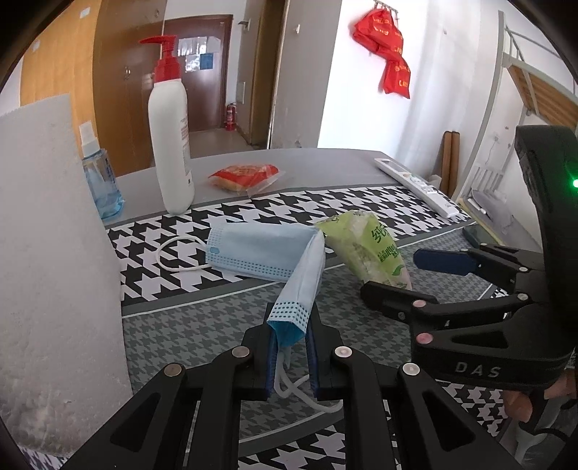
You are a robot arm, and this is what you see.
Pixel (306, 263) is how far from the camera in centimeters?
Approximately 12.1 cm.
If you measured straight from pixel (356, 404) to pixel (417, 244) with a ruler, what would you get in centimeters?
~23.4 cm
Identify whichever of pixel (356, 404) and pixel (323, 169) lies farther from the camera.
Pixel (323, 169) is the more distant one.
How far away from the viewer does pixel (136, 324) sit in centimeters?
It's about 13.1 cm away.
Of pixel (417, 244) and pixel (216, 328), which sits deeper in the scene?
My answer is pixel (417, 244).
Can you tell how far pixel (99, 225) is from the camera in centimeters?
That's 12.6 cm.
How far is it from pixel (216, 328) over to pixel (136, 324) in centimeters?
That's roughly 6.6 cm.
